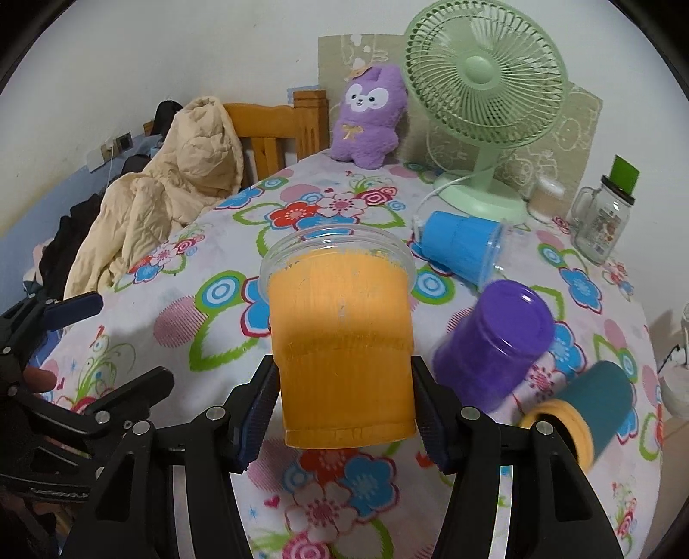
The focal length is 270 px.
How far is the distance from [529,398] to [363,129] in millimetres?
476

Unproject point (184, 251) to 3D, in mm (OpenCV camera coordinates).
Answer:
(-199, -54, 289)

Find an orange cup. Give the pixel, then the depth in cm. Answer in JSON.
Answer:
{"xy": [342, 339], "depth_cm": 8.8}

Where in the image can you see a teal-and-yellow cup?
(585,404)

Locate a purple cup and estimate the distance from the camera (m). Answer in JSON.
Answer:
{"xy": [495, 344], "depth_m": 0.118}

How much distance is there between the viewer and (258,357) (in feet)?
0.641

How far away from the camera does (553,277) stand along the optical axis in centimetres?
26.4

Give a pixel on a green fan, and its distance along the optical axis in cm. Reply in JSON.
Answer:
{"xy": [482, 86], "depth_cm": 19.9}

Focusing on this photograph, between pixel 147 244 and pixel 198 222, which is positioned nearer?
pixel 198 222

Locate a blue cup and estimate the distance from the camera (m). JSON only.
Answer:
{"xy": [463, 247], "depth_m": 0.220}

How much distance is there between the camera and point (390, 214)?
1.115 ft

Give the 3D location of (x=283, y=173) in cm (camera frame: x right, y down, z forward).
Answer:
(-10.8, -22.4, 44.6)

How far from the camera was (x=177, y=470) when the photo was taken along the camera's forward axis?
127mm

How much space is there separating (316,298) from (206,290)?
0.199 metres

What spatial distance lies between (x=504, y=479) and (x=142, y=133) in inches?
60.45

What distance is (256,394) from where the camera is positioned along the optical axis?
0.270 feet

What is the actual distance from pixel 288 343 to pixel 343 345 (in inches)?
0.86

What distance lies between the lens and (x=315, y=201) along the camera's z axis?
1.197ft

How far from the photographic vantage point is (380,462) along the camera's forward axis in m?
0.143

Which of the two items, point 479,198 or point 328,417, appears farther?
point 479,198

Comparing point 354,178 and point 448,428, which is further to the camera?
point 354,178

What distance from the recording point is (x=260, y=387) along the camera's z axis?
0.283 ft
